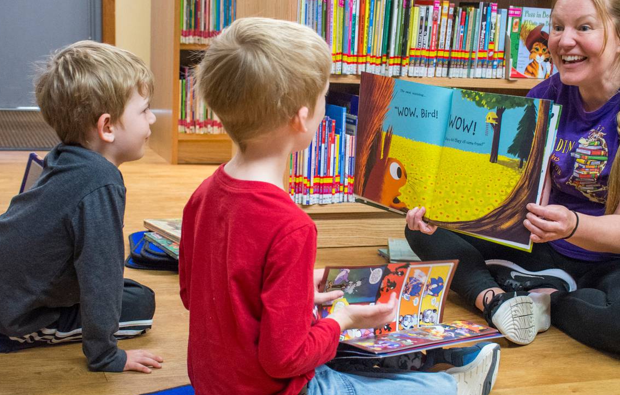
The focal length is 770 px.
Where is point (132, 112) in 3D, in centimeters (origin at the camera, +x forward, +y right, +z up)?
(143, -33, 16)

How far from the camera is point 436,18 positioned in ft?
7.82

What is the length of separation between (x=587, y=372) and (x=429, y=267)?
391 millimetres

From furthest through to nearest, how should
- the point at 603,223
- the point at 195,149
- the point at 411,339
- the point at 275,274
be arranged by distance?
the point at 195,149 > the point at 603,223 > the point at 411,339 > the point at 275,274

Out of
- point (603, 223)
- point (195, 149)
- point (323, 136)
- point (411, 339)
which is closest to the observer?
point (411, 339)

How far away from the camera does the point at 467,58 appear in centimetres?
247

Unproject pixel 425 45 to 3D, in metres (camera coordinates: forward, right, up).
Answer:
(2.40, 0.36, 0.47)

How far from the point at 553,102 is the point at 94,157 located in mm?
894

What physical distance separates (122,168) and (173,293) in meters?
1.62

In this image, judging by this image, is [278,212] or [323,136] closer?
[278,212]

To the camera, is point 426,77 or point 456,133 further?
point 426,77

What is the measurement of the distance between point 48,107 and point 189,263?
0.43 metres

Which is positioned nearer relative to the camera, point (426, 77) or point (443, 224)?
point (443, 224)

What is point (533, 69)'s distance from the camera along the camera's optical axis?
2530 mm

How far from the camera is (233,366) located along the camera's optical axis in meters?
1.10

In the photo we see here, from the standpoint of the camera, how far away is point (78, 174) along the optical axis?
4.49 feet

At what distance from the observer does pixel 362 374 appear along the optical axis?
1263 mm

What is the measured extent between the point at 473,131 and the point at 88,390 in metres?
0.93

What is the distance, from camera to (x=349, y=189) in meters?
2.41

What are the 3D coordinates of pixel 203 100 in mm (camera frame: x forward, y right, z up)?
(1118, -155, 141)

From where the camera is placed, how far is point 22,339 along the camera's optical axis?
1540mm

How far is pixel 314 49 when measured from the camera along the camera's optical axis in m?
1.05

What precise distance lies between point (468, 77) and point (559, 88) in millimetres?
647
